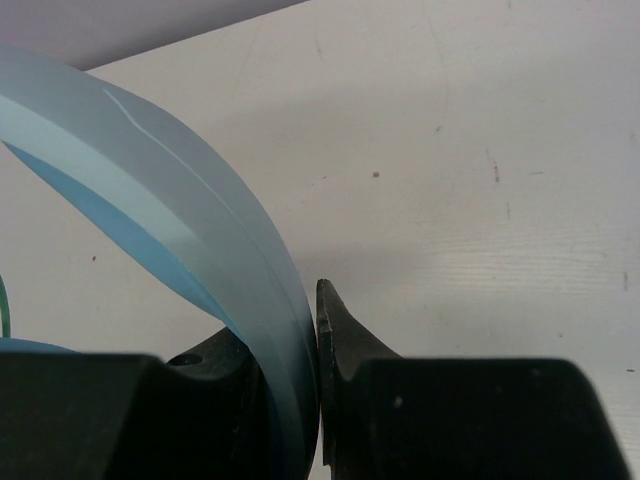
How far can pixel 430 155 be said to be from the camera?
0.378m

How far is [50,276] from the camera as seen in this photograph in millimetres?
567

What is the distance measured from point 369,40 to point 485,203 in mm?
214

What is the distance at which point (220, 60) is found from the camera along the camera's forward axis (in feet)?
1.601

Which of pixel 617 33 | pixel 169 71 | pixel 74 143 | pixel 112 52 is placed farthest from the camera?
pixel 112 52

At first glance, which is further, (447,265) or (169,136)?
(447,265)

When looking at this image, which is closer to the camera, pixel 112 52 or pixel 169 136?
pixel 169 136

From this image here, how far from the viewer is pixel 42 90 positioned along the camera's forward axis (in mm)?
62

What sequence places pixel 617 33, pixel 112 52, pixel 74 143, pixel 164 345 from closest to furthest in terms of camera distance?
pixel 74 143 < pixel 617 33 < pixel 164 345 < pixel 112 52

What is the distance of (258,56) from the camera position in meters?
0.466

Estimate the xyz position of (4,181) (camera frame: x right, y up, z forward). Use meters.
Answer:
(-0.518, 0.106, 0.635)

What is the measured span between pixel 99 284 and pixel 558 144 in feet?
1.834

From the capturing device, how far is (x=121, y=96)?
2.76 inches

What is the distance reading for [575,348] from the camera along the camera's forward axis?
0.316m

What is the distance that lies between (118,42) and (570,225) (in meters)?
0.591

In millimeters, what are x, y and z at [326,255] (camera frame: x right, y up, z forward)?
(6, -10, 407)

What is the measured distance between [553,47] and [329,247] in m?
0.275

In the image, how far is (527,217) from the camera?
340 millimetres

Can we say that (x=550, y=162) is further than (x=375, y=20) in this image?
No

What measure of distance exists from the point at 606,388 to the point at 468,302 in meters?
0.120

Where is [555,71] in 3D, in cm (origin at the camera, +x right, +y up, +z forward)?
(20.9, 15.5, 34.4)

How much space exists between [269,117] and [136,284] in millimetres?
271

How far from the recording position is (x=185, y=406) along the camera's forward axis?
1.61 inches
